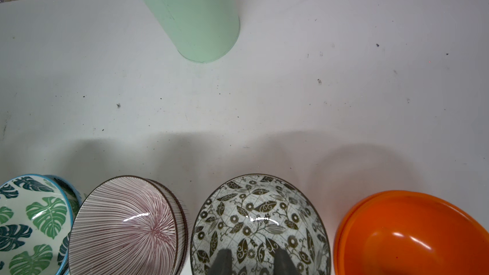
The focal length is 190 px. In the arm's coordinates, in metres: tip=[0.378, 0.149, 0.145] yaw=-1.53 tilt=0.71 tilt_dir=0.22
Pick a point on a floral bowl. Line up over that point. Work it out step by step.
Floral bowl: pixel (257, 215)
Where the gripper would land: (265, 227)
Gap right in the picture ~ -0.008 m
Gap up in the picture ~ 0.010 m
Picture right, in the arm's axes = (cos(yaw), sin(yaw)) = (cos(-1.53), sin(-1.53)) = (0.041, -0.999)
Picture up, in the arm's axes = (-sin(yaw), cos(yaw)) = (0.999, 0.041)
Move = gap right * picture right + gap up * picture up = -0.008 * (0.041, -0.999) + 0.010 * (0.999, 0.041) = (0.010, 0.008) m
Goal = tip + move = (0.378, 0.149) + (0.010, 0.008) = (0.388, 0.157) m
Distance to move = sqrt(0.010**2 + 0.008**2) = 0.013 m
Lined up to begin with (within 0.02 m)? 0.013 < 0.02, so yes
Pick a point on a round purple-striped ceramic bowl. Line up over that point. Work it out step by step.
Round purple-striped ceramic bowl: pixel (128, 237)
Where the gripper would land: (265, 227)
Gap right in the picture ~ -0.150 m
Gap up in the picture ~ -0.013 m
Picture right, in the arm's axes = (cos(yaw), sin(yaw)) = (cos(-1.53), sin(-1.53)) = (0.041, -0.999)
Picture up, in the arm's axes = (-sin(yaw), cos(yaw)) = (0.999, 0.041)
Move = gap right * picture right + gap up * picture up = -0.150 * (0.041, -0.999) + (-0.013) * (0.999, 0.041) = (-0.019, 0.149) m
Goal = tip + move = (0.378, 0.149) + (-0.019, 0.149) = (0.359, 0.298) m
Distance to move = sqrt((-0.019)**2 + 0.149**2) = 0.150 m
Lined up to begin with (within 0.02 m)? 0.150 >= 0.02, so no
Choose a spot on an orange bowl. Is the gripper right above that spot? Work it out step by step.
Orange bowl: pixel (423, 267)
Where the gripper would land: (265, 227)
Gap right in the picture ~ 0.144 m
Gap up in the picture ~ -0.029 m
Picture right, in the arm's axes = (cos(yaw), sin(yaw)) = (cos(-1.53), sin(-1.53)) = (0.041, -0.999)
Picture up, in the arm's axes = (-sin(yaw), cos(yaw)) = (0.999, 0.041)
Move = gap right * picture right + gap up * picture up = 0.144 * (0.041, -0.999) + (-0.029) * (0.999, 0.041) = (-0.023, -0.145) m
Goal = tip + move = (0.378, 0.149) + (-0.023, -0.145) = (0.355, 0.004) m
Distance to move = sqrt((-0.023)**2 + (-0.145)**2) = 0.147 m
Lined up (within 0.02 m)? 0.147 >= 0.02, so no
